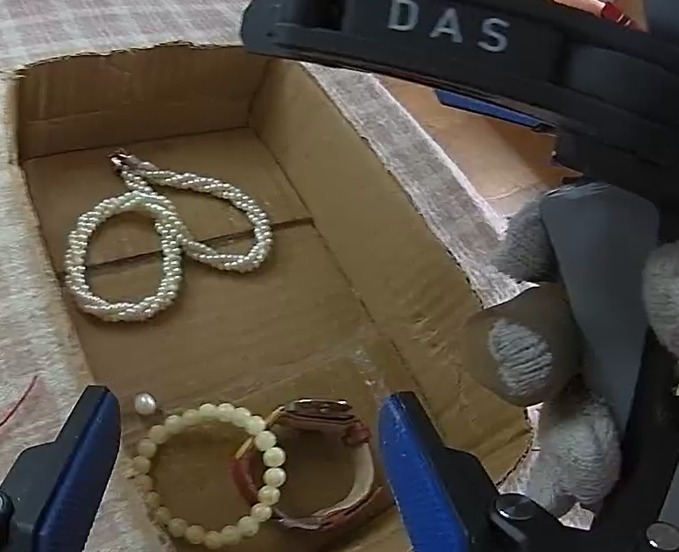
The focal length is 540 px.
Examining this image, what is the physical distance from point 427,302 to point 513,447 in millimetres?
86

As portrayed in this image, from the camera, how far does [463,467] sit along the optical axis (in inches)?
3.68

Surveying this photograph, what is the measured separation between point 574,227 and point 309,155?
0.673 ft

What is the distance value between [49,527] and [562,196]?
133 millimetres

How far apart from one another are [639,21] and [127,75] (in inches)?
72.92

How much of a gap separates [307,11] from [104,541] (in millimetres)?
197

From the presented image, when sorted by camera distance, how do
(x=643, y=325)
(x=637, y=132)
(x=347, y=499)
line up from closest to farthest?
(x=637, y=132) → (x=643, y=325) → (x=347, y=499)

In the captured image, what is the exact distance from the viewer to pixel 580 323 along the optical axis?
0.128 m

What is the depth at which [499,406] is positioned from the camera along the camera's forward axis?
243 mm

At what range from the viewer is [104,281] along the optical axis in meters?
0.235

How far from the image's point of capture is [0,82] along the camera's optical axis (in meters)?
0.281

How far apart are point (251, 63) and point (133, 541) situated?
262 millimetres

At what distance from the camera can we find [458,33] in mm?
84

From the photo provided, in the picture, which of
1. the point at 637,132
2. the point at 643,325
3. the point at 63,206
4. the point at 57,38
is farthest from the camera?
the point at 57,38

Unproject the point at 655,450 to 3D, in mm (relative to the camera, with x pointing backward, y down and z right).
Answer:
(-112, 42, 80)

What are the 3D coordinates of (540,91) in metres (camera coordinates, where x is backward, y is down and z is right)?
(-0.082, -0.030, 0.034)

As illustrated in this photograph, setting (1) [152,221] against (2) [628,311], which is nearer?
(2) [628,311]

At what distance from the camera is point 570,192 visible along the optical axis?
0.129m

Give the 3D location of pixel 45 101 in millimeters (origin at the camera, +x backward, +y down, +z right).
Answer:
(-233, -89, -146)

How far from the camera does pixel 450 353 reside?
268mm

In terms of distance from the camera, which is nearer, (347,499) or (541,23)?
(541,23)

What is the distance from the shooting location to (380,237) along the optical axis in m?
0.288

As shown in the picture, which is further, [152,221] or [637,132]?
[152,221]
